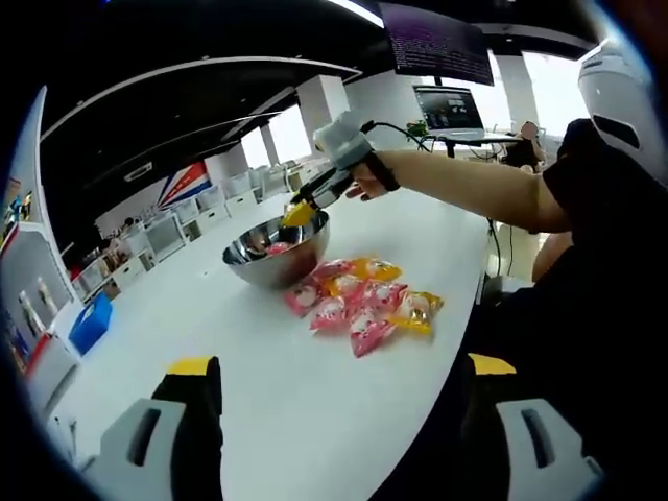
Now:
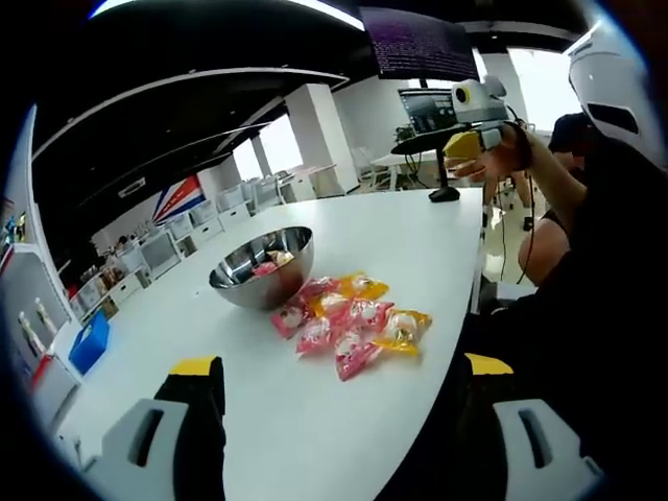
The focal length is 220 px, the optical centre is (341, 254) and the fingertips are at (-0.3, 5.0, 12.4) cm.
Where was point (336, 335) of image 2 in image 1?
[352, 313]
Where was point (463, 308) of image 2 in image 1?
[472, 293]
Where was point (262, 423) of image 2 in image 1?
[273, 399]
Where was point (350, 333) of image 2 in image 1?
[365, 311]
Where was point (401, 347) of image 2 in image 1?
[415, 324]
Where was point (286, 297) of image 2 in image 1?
[300, 277]
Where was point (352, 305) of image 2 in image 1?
[366, 285]
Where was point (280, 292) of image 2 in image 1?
[293, 272]
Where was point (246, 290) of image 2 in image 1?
[260, 269]
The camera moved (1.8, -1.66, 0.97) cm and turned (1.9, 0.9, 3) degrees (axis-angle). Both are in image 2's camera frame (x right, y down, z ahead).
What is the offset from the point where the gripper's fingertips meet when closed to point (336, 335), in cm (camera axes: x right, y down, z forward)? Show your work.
Match in image 1: (352, 313)
Lens distortion: small
Without the rotation = (352, 313) rotated by (-1.9, -0.9, -3) degrees = (352, 320)
Disparity in x = 352 - 336 = 16 px
Pixels from centre = 352 - 341 = 11 px
Depth = (focal length * move right - pixels from centre * move ahead) / disparity = (220 * 1.8 - 11 * 0.97) / 16 = (396 - 10.67) / 16 = 385.33 / 16 = 24.1 cm
Right of the camera: about -0.6 cm
Down from the camera: about 9.4 cm
From the fingertips = (right, down, depth) - fingertips = (-0.6, 9.4, 24.1) - (-0.3, 5.0, 12.4) = (-0.3, 4.4, 11.7) cm
Would the fingertips close on that exact spot? no
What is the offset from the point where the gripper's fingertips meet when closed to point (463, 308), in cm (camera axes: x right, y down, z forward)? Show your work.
Match in image 1: (472, 293)
Lens distortion: too large to triangulate
Depth by eye: about 23.8 cm
Right of the camera: about 15.2 cm
Down from the camera: about 6.7 cm
From the fingertips = (right, down, depth) - fingertips = (15.2, 6.7, 23.8) - (-0.3, 5.0, 12.4) = (15.5, 1.7, 11.4) cm
Would the fingertips close on that exact spot? no
